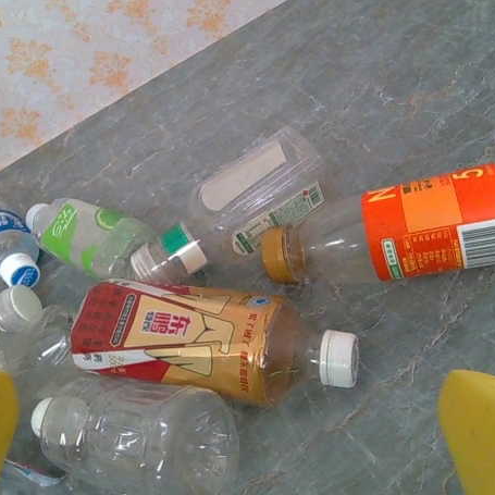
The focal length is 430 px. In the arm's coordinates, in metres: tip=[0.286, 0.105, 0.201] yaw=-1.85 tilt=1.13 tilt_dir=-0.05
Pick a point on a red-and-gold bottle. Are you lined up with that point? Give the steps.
Red-and-gold bottle: pixel (190, 337)
Where the gripper would land if lowered vertically: (371, 475)
Error right in the picture: about -0.079 m
Error up in the picture: about 0.068 m
Picture right, in the arm's axes = (cos(yaw), sin(yaw)) = (cos(-1.85), sin(-1.85)) = (-0.276, -0.961)
Picture up, in the arm's axes = (-sin(yaw), cos(yaw)) = (0.961, -0.276)
Move = error right * picture right + error up * picture up = -0.079 * (-0.276, -0.961) + 0.068 * (0.961, -0.276) = (0.087, 0.057) m
New position = tip + move = (0.286, 0.105) + (0.087, 0.057) = (0.373, 0.162) m
Length of the move = sqrt(0.087^2 + 0.057^2) = 0.104 m
Lined up (within 0.02 m)? 0.104 >= 0.02, so no
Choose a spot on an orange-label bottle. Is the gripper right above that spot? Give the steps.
Orange-label bottle: pixel (429, 229)
Where the gripper would land if lowered vertically: (371, 475)
Error right in the picture: about 0.062 m
Error up in the picture: about 0.113 m
Picture right, in the arm's axes = (cos(yaw), sin(yaw)) = (cos(-1.85), sin(-1.85)) = (-0.276, -0.961)
Picture up, in the arm's axes = (-sin(yaw), cos(yaw)) = (0.961, -0.276)
Move = error right * picture right + error up * picture up = 0.062 * (-0.276, -0.961) + 0.113 * (0.961, -0.276) = (0.091, -0.091) m
New position = tip + move = (0.286, 0.105) + (0.091, -0.091) = (0.377, 0.014) m
Length of the move = sqrt(0.091^2 + (-0.091)^2) = 0.129 m
Lined up (within 0.02 m)? 0.129 >= 0.02, so no
